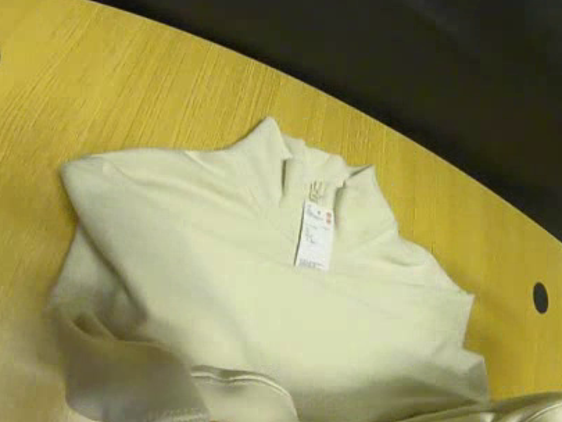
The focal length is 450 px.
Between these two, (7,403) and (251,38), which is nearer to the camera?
(7,403)

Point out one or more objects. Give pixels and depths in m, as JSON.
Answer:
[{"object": "cream sweatshirt", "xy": [276, 325], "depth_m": 0.338}, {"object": "collar", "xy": [310, 171], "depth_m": 0.409}, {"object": "paper tag", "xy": [315, 235], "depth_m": 0.387}]

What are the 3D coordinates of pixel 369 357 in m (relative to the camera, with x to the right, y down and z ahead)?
(0.084, 0.144, 0.371)

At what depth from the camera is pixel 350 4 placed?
1.101ft

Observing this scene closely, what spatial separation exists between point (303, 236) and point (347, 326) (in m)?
0.097

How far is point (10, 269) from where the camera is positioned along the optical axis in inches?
10.77

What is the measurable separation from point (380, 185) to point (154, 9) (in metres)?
0.309

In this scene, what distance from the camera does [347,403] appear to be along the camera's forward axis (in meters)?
0.336

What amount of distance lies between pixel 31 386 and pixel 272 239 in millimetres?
228

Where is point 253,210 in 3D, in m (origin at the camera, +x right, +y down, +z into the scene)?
(-0.022, -0.001, 0.361)

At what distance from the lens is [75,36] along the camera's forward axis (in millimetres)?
383

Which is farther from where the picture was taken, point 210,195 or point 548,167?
point 548,167

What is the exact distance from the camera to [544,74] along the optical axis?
35.7 centimetres

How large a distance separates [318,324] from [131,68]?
1.049 ft

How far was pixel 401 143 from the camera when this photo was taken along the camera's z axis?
0.538m

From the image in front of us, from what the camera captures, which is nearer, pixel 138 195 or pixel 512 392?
pixel 138 195

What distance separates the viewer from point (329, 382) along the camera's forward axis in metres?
0.339

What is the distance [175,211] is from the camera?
325 mm
